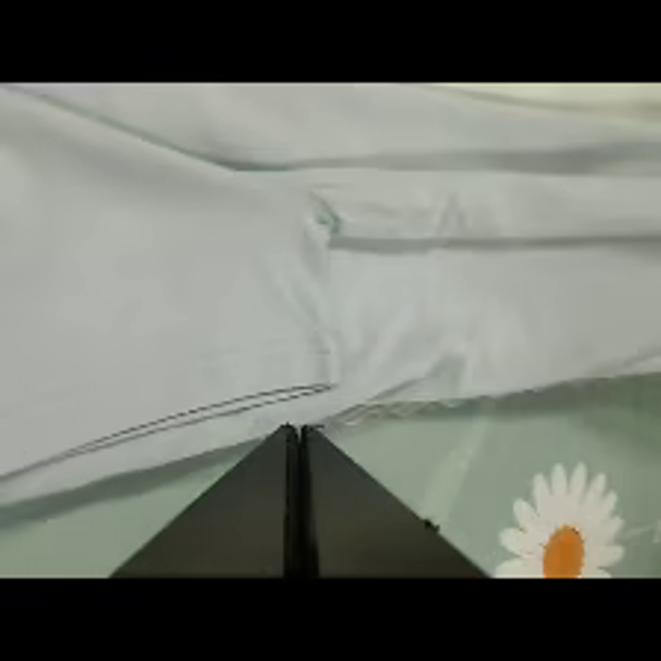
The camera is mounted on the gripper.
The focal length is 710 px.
From the viewpoint of this photo, pixel (452, 346) is 39.4cm away.
Pixel (349, 355) appears at a camera distance of 35.9cm.
Straight-line distance, pixel (467, 323) to pixel (632, 151): 18.7cm.
Seen from the camera, pixel (222, 116) lies at a depth of 31.9cm.
The scene depth at pixel (92, 240) is 29.2cm.
The scene depth at pixel (467, 323) is 40.0cm.
The camera's distance to pixel (632, 151) comes out to 47.3cm.
The camera is separated from pixel (621, 337) by 46.9cm.
